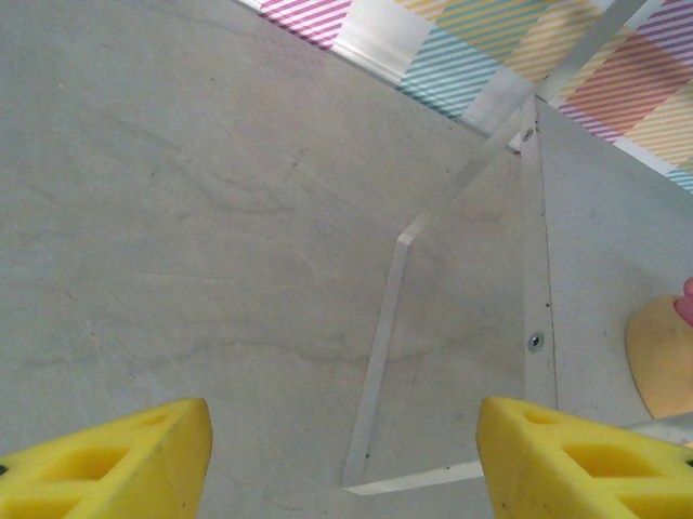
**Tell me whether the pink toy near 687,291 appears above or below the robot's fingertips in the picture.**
In the picture, the pink toy near 687,291 is above the robot's fingertips.

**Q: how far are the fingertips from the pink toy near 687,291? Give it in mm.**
It measures 147 mm.

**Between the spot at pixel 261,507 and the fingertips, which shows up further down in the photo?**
The spot at pixel 261,507 is further down in the photo.

